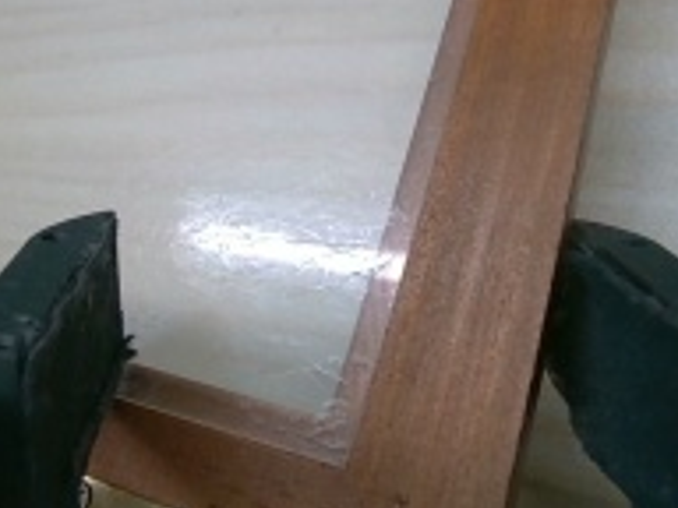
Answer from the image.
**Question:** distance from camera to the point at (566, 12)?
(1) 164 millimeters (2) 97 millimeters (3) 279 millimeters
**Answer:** (2)

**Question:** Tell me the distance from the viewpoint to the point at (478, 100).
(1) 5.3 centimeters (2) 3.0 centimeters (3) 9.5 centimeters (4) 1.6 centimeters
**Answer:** (3)

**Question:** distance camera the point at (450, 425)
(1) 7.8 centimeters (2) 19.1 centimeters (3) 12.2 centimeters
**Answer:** (1)

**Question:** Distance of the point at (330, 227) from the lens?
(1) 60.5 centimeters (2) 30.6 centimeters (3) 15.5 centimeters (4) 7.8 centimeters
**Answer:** (3)

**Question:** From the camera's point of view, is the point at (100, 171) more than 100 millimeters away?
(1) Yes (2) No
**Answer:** (1)

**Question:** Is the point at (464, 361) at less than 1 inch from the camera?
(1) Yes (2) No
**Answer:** (2)

